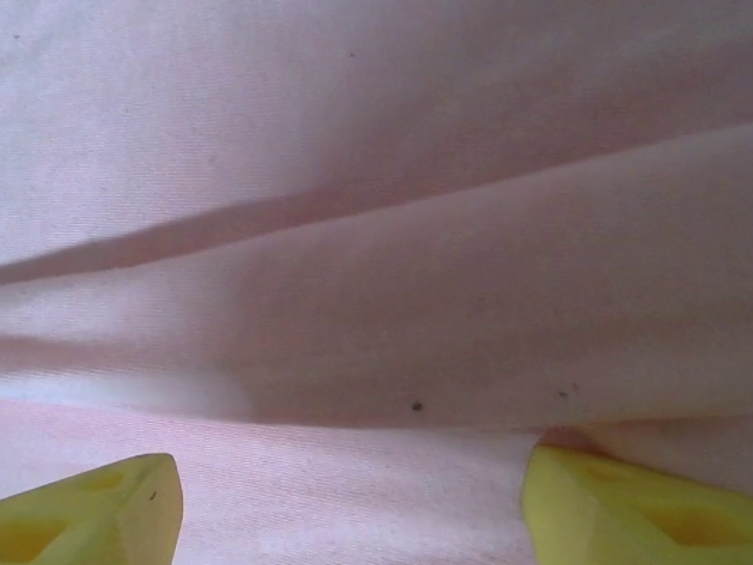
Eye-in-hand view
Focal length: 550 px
What is the vertical displacement of the cloth at pixel 287,197 from the gripper axis in the gripper frame (centimeters)? Answer: 3.9 up
Where does the cloth at pixel 287,197 sit laterally compared with the fingertips (centimeters)? Answer: 1.3 to the left
How far does the cloth at pixel 287,197 lie from the point of view of this shot (centimeters)? Leave out the unit. Answer: 10.5
